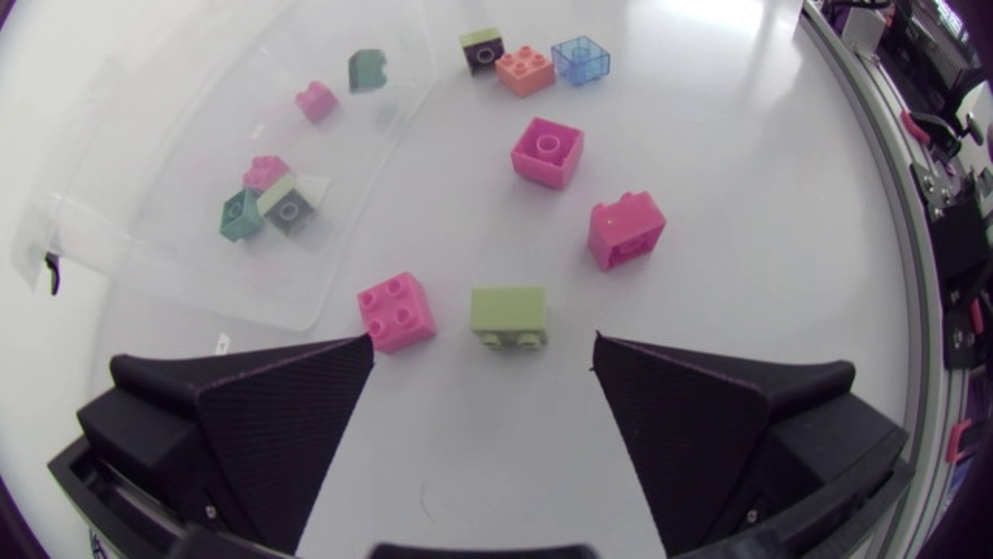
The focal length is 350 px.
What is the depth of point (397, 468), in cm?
15.2
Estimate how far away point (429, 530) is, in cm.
13.5
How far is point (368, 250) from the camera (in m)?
0.209
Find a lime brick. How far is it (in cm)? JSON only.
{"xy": [509, 315], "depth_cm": 14.2}
